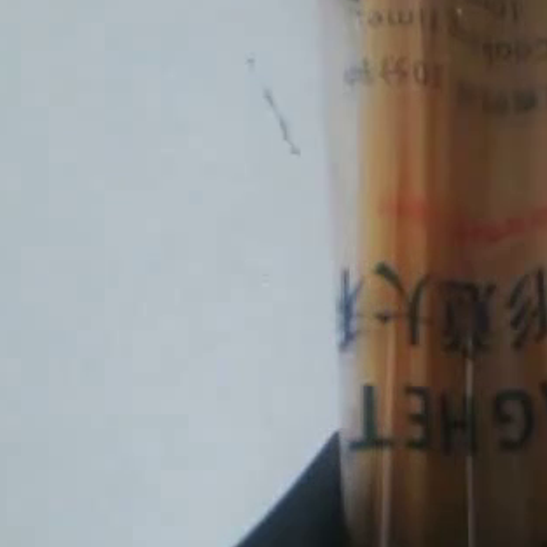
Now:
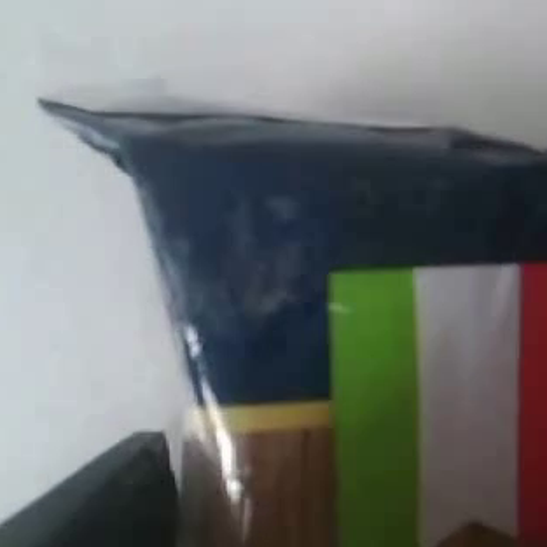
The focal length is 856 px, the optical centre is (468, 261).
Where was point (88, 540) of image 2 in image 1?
on the gripper
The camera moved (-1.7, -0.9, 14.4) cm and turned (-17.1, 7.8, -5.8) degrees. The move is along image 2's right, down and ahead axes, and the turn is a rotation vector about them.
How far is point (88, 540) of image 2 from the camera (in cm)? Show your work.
Same point in image 1: it moves with the camera, so can't triangulate
Depth by eye ≈ 9.2 cm
